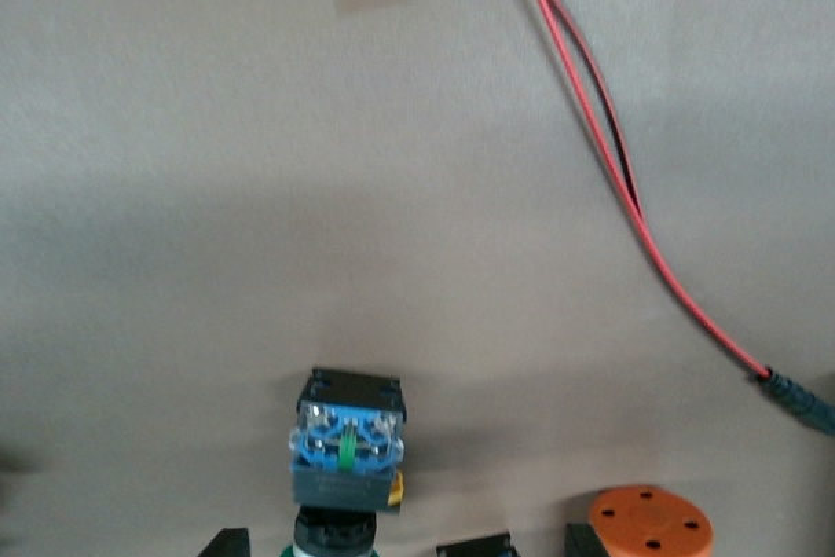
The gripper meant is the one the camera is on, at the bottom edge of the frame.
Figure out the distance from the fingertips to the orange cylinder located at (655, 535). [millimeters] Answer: 95 mm
